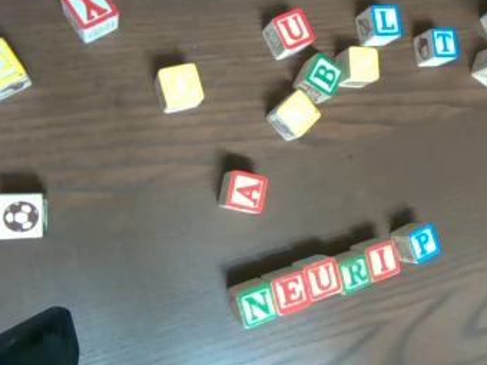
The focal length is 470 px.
### A tray lid slides in from the camera's right side. Which is hidden first: the blue-faced cube at pixel 378,25 or the yellow cube at pixel 178,86?
(a) the yellow cube
(b) the blue-faced cube
(b)

### Someone directly behind the camera, looking where it looks, wants to face the blue-faced cube at pixel 378,25. Should they turn left or right?
(a) right
(b) left
(a)

### If each object's y is its pixel distance from the top edge of the image, which is farther from zero, the blue-faced cube at pixel 378,25 or the yellow cube at pixel 178,86?
(a) the yellow cube
(b) the blue-faced cube
(a)

